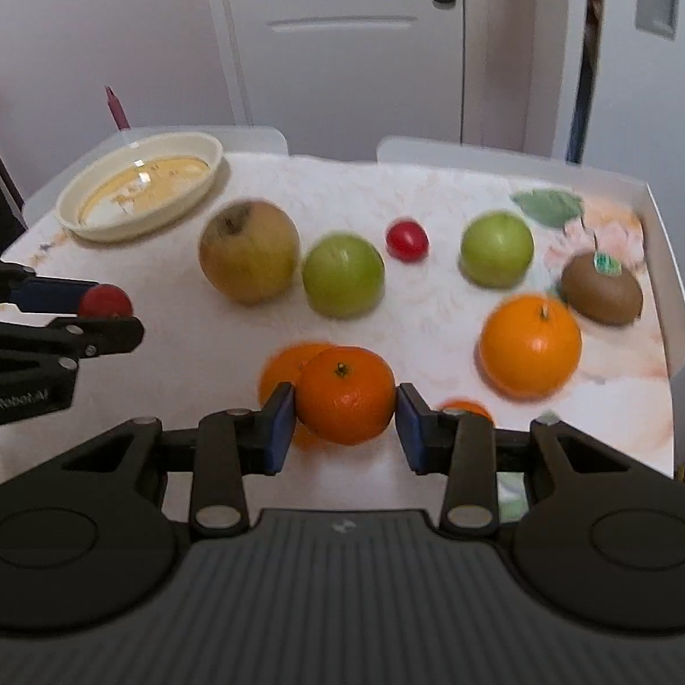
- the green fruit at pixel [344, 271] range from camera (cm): 26.0
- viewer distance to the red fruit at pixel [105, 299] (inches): 7.3
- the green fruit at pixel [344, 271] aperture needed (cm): 5.2
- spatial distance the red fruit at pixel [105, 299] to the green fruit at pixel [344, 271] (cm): 13.9
